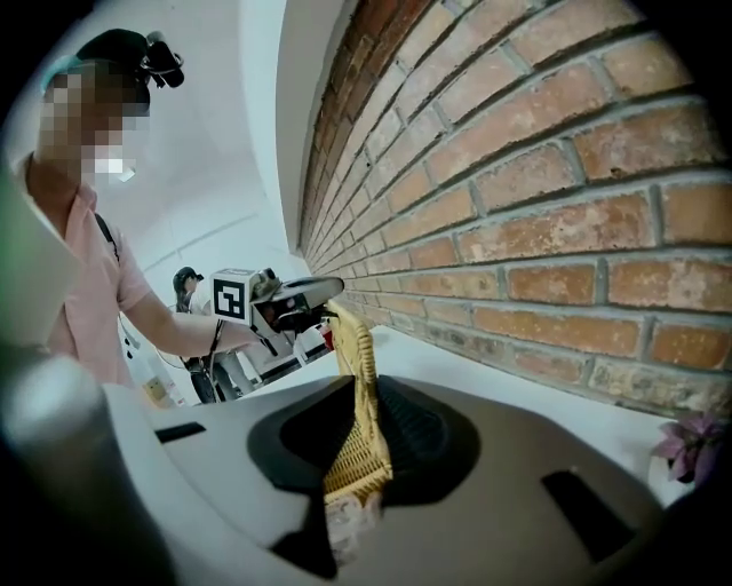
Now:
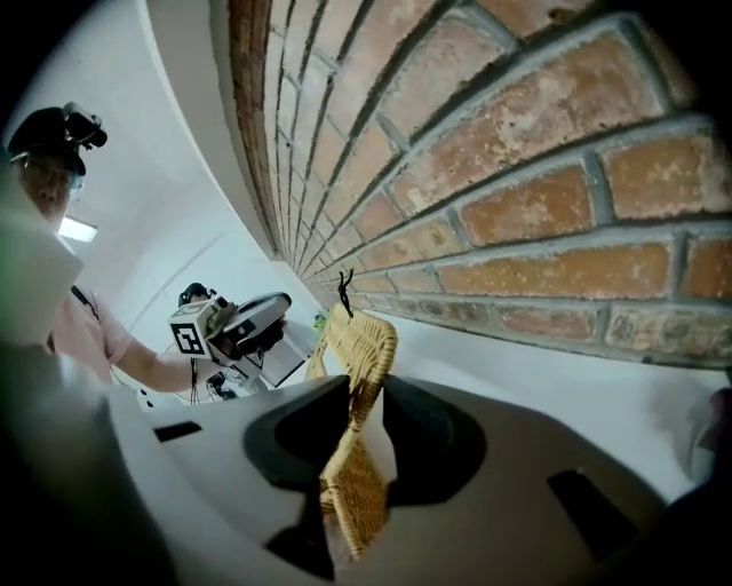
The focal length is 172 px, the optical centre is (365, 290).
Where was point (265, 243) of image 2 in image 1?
[293, 236]
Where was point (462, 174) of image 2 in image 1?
[518, 248]
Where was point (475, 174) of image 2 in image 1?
[527, 251]
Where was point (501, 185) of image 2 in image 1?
[541, 264]
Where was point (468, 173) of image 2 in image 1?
[522, 249]
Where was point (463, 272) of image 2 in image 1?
[495, 315]
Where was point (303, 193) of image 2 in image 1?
[364, 209]
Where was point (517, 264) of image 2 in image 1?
[536, 318]
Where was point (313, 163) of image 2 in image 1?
[390, 190]
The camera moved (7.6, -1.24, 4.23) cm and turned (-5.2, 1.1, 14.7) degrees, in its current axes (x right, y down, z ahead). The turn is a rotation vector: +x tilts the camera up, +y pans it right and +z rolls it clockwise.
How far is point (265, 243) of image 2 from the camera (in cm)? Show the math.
In image 1: (293, 236)
Lens distortion: too large to triangulate
Depth by eye: about 139.8 cm
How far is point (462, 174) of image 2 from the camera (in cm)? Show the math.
In image 1: (518, 248)
Lens distortion: too large to triangulate
Depth by eye: about 11.4 cm
